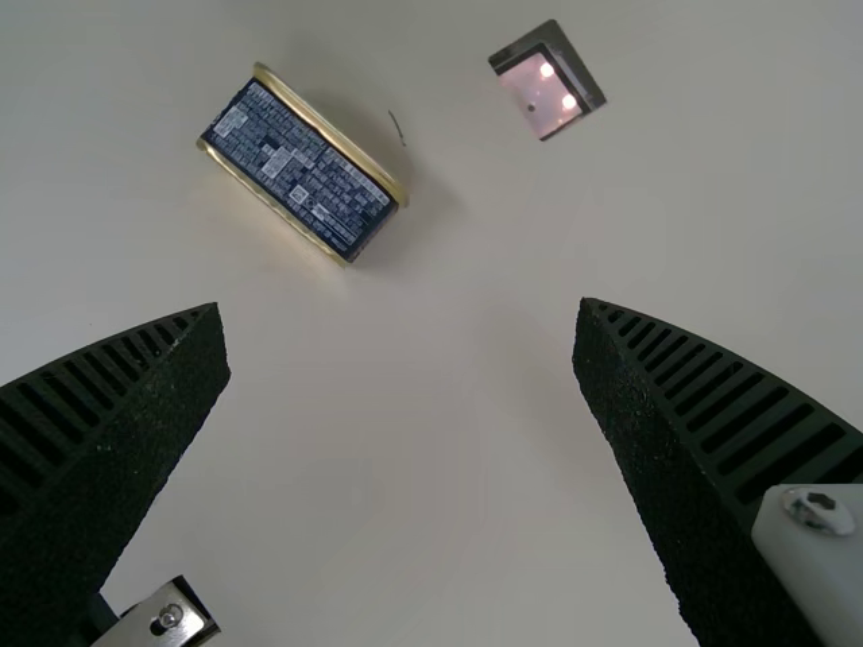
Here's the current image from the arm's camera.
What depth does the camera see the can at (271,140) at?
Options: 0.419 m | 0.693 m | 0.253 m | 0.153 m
0.253 m
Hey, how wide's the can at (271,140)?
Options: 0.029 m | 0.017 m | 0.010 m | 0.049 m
0.049 m
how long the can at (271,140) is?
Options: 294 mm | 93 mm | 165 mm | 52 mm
93 mm
